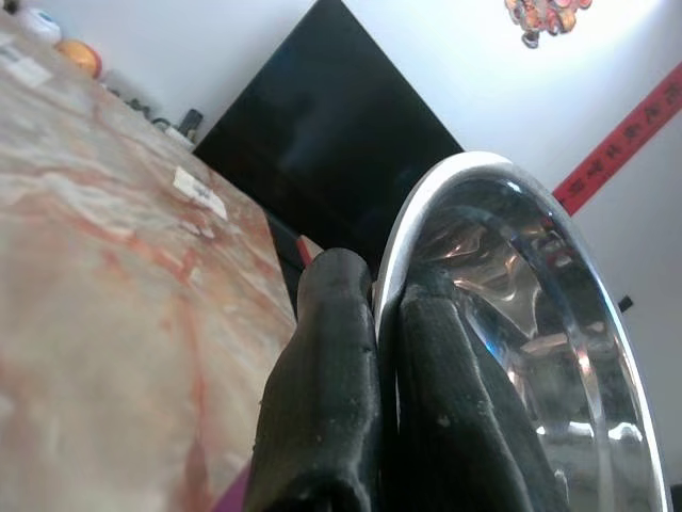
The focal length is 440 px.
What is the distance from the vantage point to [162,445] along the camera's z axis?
0.845 ft

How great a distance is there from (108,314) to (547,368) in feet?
0.955

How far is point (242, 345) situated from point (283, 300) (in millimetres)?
184

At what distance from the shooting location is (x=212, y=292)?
45.8 centimetres

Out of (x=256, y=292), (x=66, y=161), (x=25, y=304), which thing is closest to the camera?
(x=25, y=304)

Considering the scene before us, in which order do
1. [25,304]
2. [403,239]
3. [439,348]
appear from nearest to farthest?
[439,348], [403,239], [25,304]

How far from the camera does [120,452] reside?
233mm

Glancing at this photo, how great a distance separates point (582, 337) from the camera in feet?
0.567

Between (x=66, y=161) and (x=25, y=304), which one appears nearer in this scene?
(x=25, y=304)

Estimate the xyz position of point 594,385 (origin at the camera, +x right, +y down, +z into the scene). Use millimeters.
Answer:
(99, 53, 168)

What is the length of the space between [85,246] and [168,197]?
23.5 cm

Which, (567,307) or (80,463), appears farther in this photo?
(80,463)

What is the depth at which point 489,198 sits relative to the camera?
14.7 centimetres

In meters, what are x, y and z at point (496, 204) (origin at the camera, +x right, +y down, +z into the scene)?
(0.054, -0.017, 0.151)

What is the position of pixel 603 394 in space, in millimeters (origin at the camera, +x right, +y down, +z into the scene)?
(101, 55, 166)

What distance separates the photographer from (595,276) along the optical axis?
0.166 meters

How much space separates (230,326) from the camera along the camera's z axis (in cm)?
43.1

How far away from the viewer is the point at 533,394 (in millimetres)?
176

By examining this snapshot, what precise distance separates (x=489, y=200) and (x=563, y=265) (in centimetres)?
4.8

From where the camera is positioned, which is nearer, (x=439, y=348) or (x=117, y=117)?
(x=439, y=348)

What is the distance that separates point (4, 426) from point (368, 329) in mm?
219

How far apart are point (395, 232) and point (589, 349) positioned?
12.7cm

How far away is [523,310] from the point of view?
0.178 meters
